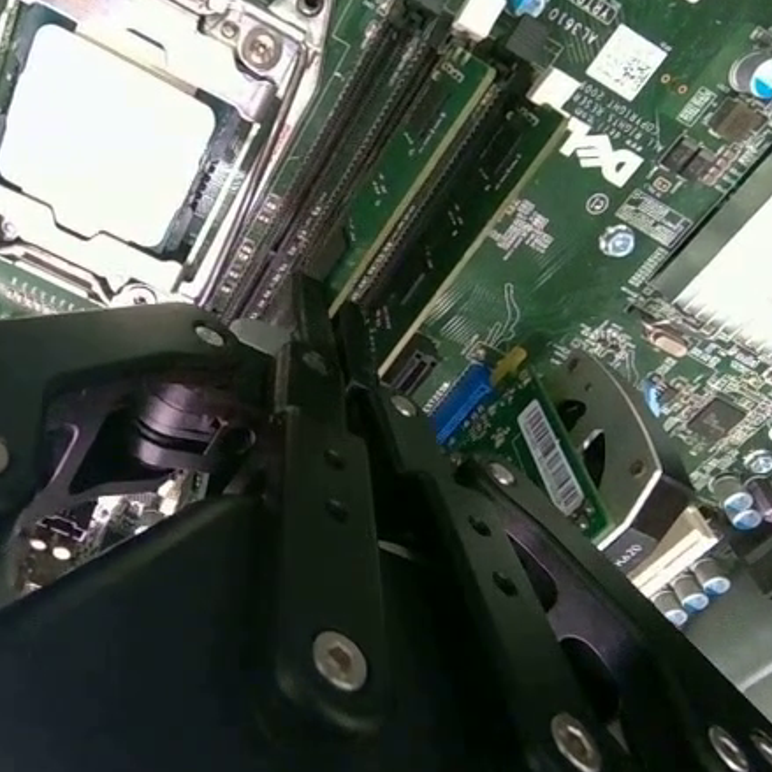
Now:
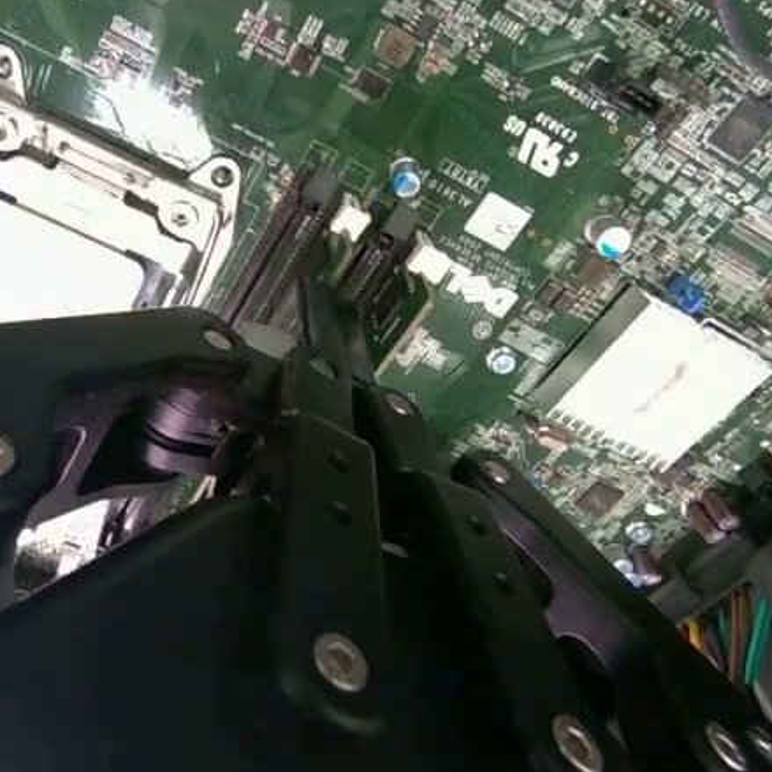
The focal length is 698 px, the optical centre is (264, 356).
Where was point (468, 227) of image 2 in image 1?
[591, 71]
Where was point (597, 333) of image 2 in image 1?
[731, 207]
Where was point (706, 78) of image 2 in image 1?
out of view
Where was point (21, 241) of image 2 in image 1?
[79, 79]
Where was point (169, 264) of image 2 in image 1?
[245, 109]
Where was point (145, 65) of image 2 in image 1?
out of view
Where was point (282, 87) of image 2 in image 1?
out of view
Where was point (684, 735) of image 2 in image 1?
on the gripper
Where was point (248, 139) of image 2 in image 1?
out of view
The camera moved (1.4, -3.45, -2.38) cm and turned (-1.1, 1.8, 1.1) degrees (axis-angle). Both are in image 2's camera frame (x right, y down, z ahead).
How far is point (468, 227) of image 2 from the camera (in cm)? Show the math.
In image 1: (591, 71)
Lens distortion: small
Without the rotation = (591, 71) rotated by (1.1, -1.8, -1.1) degrees = (562, 53)
Disparity in y = 53 - 227 = -174 px
Pixels from centre = 53 - 356 = -303 px
Depth = (focal length * move down - pixels from centre * move ahead) / disparity = (698 * (-3.45) - (-303) * (-2.38)) / (-174) = (-2408.1 - 721.14) / (-174) = -3129.24 / (-174) = 18.0 cm
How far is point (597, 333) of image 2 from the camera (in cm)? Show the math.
In image 1: (731, 207)
Lens distortion: small
Without the rotation = (731, 207) rotated by (1.1, -1.8, -1.1) degrees = (699, 187)
Disparity in y = 187 - 333 = -146 px
Pixels from centre = 187 - 356 = -169 px
Depth = (focal length * move down - pixels from centre * move ahead) / disparity = (698 * (-3.45) - (-169) * (-2.38)) / (-146) = (-2408.1 - 402.22) / (-146) = -2810.32 / (-146) = 19.2 cm
